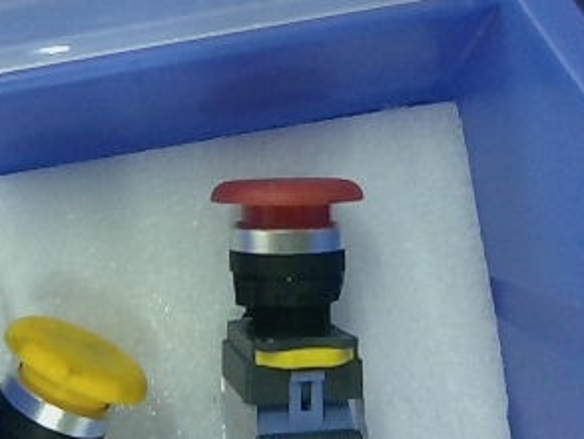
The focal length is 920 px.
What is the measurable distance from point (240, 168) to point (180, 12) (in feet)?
0.169

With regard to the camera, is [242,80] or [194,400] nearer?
[242,80]

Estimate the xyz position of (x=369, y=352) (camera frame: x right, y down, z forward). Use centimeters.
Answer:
(2.1, 3.6, 25.6)

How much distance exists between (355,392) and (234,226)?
0.049 meters

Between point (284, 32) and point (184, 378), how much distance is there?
96 millimetres

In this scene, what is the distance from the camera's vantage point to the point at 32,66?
20.2cm

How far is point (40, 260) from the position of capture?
24.0cm

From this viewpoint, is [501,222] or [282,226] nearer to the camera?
[282,226]

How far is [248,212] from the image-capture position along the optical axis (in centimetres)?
22.8

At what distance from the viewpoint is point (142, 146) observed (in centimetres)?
24.7

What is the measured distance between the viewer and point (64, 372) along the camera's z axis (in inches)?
8.41

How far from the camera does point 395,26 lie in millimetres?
218

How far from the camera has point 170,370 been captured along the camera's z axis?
0.810 ft

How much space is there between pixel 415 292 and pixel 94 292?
3.43 inches

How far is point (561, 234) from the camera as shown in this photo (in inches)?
8.53

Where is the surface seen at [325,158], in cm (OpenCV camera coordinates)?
(0.9, -1.7, 25.2)

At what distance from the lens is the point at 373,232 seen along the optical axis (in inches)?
10.06

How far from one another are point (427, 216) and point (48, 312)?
10.6cm

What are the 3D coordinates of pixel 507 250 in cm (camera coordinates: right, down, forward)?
(5.6, 0.8, 24.8)

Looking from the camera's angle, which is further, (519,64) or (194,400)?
(194,400)

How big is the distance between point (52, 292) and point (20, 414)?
0.035m
